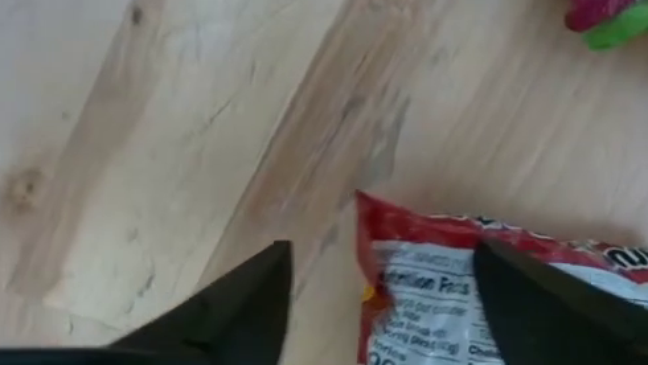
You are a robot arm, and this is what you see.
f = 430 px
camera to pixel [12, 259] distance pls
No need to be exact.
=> About 5 inches.
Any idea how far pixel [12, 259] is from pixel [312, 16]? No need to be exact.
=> About 4 inches.
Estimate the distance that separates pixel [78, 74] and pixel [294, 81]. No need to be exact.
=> About 2 inches.
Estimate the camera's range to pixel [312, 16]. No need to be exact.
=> About 5 inches.
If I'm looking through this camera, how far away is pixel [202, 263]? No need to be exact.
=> About 5 inches.
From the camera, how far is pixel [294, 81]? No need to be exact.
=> About 5 inches.
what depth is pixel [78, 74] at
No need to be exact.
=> About 4 inches.
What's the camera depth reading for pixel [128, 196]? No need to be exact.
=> About 5 inches.
